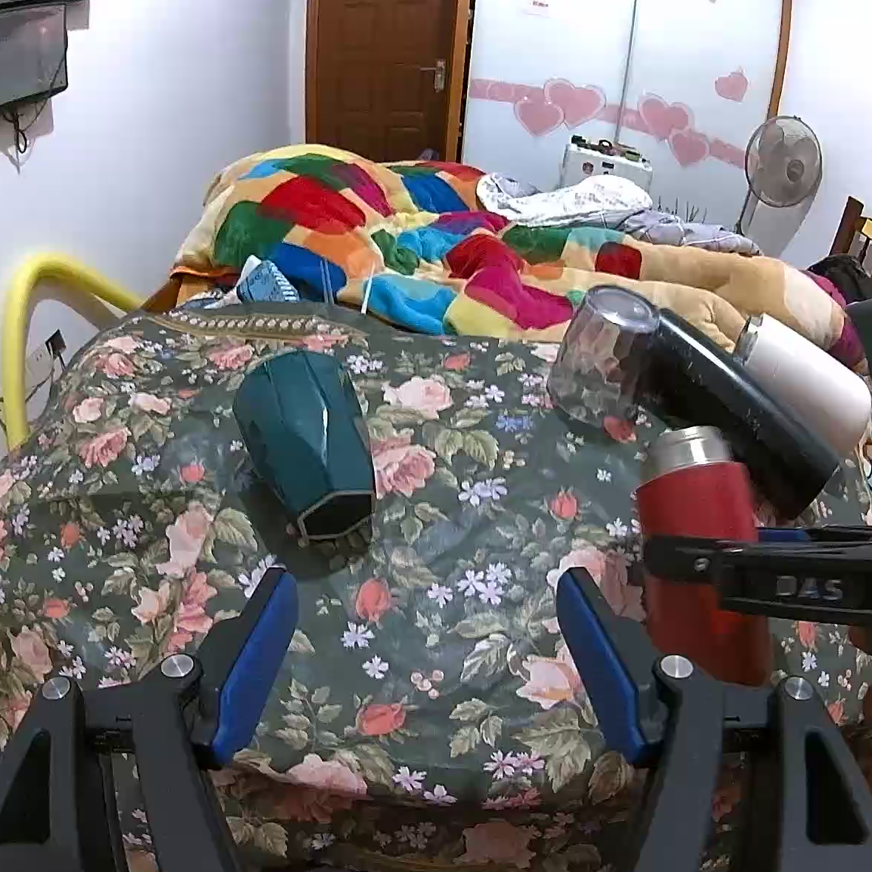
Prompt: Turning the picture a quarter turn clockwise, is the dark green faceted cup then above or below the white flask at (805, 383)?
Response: Above

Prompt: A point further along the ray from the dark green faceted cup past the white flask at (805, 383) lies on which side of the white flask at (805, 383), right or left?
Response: Right

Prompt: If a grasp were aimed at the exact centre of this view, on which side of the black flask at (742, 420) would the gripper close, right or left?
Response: Left

